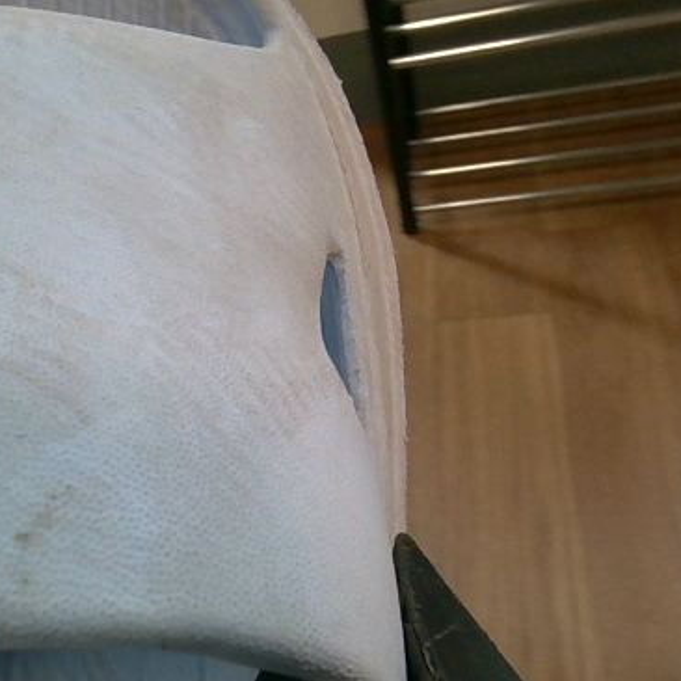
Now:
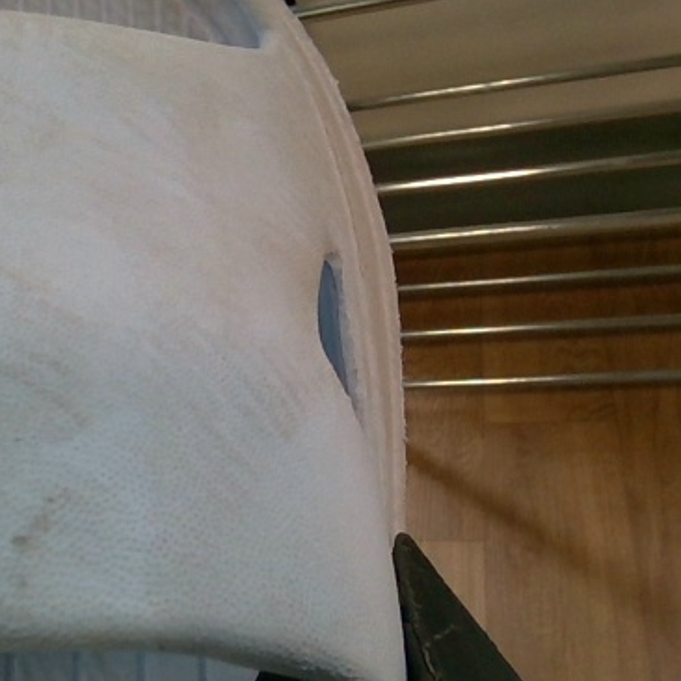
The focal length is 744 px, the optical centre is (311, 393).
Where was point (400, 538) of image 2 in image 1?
on the gripper
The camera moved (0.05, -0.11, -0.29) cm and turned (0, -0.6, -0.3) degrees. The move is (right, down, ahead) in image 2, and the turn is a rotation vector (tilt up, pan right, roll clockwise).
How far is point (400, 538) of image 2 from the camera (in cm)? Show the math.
Match in image 1: it moves with the camera, so can't triangulate
Depth ≈ 8.8 cm
